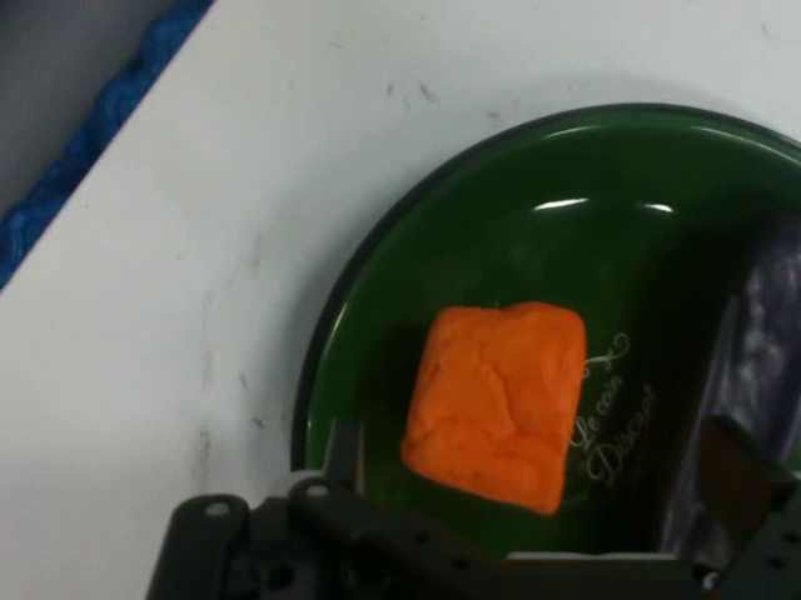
<question>I'd like to know the width of the orange block. [inches] Digits only.</question>
<answer>1.9</answer>
<question>how far the eggplant at [759, 363] from the green plate at [376, 301]
[inches] Digits only.</question>
<answer>4.8</answer>
<question>How far away does the green plate sit from the point where this was shot (inches)? Digits only.</question>
<answer>10.1</answer>
